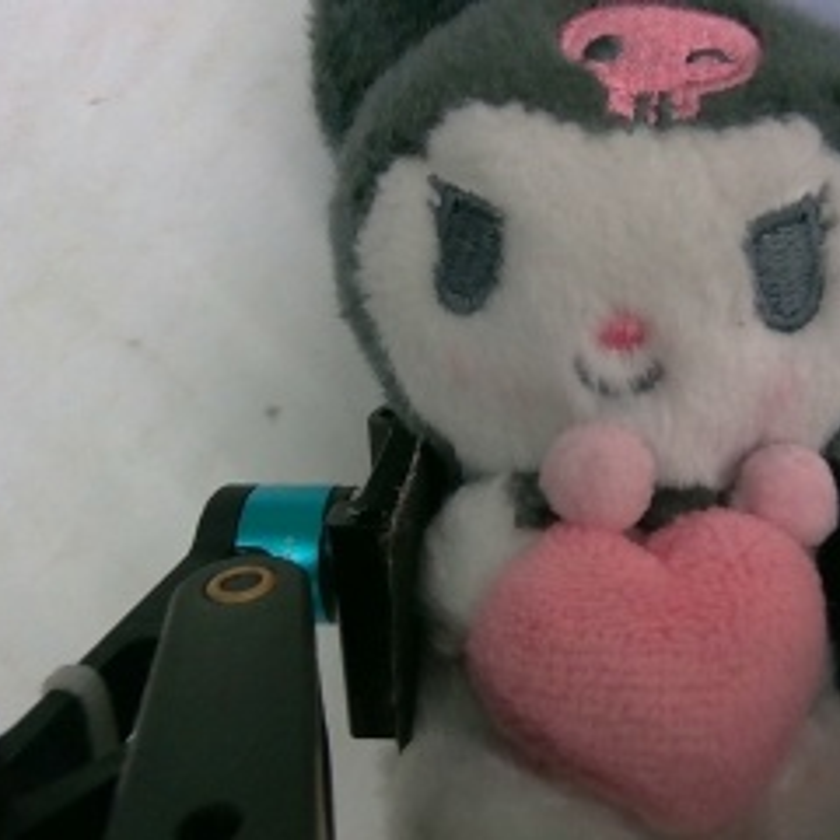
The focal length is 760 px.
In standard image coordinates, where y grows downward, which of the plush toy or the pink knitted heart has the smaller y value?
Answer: the plush toy
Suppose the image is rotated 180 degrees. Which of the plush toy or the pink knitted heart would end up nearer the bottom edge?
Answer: the plush toy
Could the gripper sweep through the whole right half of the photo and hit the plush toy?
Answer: yes
